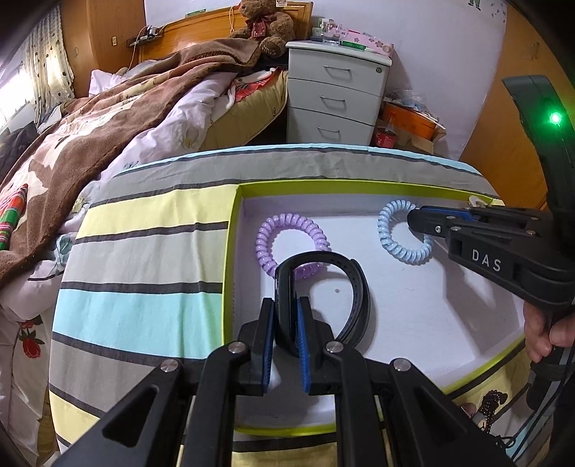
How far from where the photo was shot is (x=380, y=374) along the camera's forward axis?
63 millimetres

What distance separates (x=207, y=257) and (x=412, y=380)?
5.72 inches

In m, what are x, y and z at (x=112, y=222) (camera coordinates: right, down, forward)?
(-0.173, -0.025, 0.172)

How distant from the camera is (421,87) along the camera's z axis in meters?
0.805

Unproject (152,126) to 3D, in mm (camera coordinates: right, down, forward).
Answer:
(-314, -288, 401)

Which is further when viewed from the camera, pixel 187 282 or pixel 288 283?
pixel 187 282

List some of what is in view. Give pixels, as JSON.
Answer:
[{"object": "black band", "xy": [356, 287]}]

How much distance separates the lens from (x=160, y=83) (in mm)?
599

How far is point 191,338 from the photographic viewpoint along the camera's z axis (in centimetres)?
12.2

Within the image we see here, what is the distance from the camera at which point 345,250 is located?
0.158 meters

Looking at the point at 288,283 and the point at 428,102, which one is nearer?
the point at 288,283

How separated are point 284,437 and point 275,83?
99.1 cm

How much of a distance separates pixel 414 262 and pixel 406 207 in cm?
4.9

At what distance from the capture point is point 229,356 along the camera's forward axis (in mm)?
69

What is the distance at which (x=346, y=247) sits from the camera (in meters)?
0.160

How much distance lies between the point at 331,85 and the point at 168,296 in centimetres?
90.6

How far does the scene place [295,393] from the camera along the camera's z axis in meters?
0.106

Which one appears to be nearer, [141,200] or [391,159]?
[141,200]
